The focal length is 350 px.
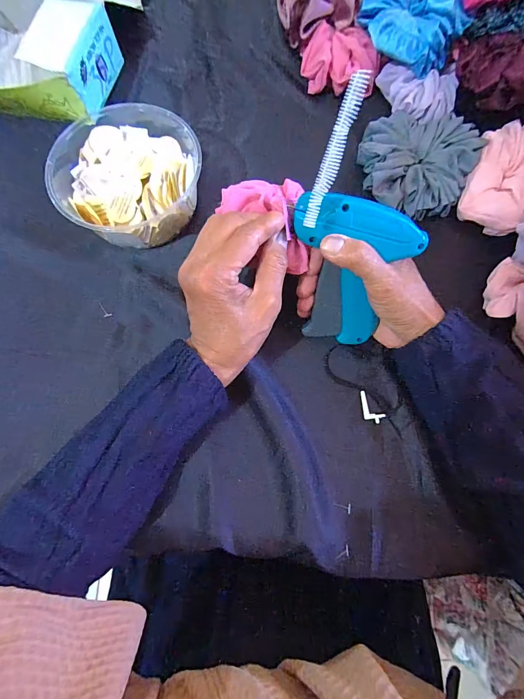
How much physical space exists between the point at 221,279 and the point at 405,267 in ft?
0.486

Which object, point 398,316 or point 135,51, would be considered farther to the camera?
point 135,51

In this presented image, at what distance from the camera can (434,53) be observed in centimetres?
36.7

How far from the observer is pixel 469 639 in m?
0.637

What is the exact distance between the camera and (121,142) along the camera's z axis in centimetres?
36.2

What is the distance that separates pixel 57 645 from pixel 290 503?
0.582 ft

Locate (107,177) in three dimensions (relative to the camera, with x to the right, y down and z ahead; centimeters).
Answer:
(-15.5, -17.2, 35.2)

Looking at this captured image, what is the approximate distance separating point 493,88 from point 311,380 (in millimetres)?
331

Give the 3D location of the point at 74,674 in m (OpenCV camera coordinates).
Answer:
(-0.113, 0.196, 0.211)

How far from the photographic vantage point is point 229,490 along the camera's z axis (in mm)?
302

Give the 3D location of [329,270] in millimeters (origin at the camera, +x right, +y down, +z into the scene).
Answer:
(55, -65, 286)

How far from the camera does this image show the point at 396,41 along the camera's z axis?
37.1 centimetres

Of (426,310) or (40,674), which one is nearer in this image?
(40,674)

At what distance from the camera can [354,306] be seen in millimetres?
300

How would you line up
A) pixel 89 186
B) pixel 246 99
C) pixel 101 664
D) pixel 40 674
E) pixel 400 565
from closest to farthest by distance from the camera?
pixel 40 674 < pixel 101 664 < pixel 400 565 < pixel 89 186 < pixel 246 99

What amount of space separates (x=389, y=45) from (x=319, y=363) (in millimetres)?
351

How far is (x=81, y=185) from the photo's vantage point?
1.162 ft

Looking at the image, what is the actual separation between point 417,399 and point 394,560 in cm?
13.4

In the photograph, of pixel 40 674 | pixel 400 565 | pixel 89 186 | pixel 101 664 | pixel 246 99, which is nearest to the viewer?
pixel 40 674

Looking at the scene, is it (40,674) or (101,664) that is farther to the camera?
(101,664)

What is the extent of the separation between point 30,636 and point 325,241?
0.311 meters

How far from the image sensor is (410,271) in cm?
27.5

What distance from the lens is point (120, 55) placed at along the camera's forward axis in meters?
0.430
